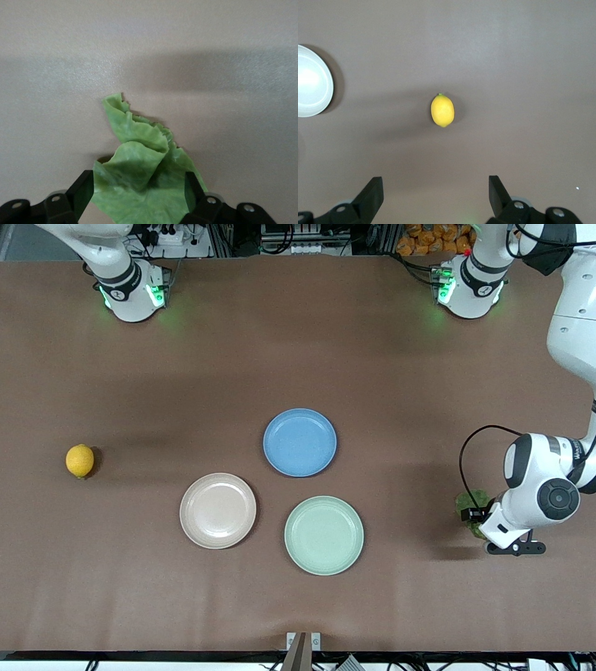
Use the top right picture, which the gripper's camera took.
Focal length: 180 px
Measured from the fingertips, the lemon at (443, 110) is 31.7cm away.
